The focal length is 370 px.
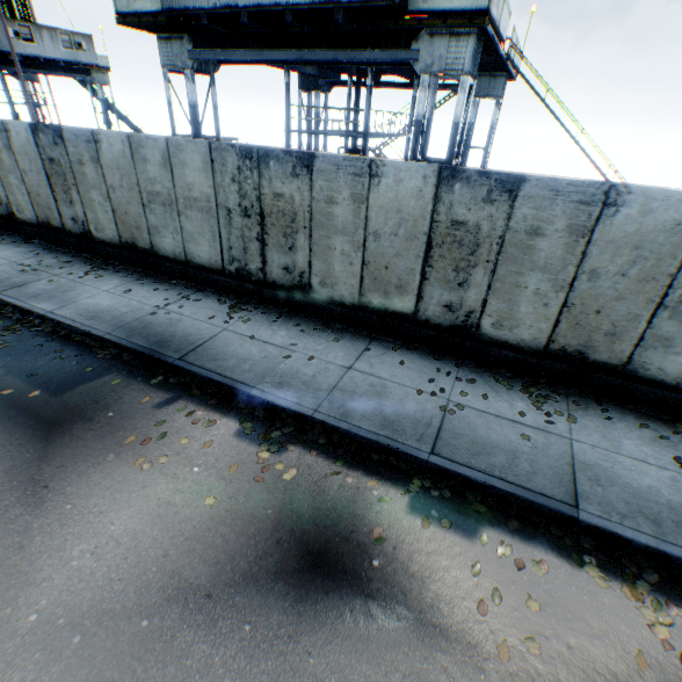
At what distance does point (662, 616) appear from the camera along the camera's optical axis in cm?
388

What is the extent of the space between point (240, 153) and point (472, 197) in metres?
4.73

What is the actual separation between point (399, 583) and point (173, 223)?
358 inches

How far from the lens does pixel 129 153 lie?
8.90 meters

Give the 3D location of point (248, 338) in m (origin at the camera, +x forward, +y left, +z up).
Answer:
(7.73, 1.93, 0.05)

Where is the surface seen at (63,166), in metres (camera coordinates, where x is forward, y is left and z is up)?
(10.08, 7.58, 4.75)

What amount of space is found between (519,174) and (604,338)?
309 cm

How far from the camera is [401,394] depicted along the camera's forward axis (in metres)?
6.43

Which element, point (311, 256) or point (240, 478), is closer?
point (240, 478)

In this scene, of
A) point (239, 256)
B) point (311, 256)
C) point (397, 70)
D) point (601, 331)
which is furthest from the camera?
point (397, 70)

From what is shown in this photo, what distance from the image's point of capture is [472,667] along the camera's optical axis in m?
3.41

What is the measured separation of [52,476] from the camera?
4.85 m

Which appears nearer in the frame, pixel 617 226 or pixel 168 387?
pixel 617 226

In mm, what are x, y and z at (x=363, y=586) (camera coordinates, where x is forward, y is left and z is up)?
(3942, -239, -2621)

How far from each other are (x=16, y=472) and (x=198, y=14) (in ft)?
39.8

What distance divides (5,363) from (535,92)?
1641 centimetres

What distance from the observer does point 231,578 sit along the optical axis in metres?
3.92

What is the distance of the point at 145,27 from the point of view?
11332 mm

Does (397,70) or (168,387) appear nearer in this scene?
(168,387)

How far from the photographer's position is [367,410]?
6.04m

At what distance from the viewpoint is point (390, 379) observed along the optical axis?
6782mm

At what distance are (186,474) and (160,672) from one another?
2.14 metres

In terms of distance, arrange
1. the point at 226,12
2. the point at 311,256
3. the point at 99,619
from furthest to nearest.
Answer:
1. the point at 226,12
2. the point at 311,256
3. the point at 99,619
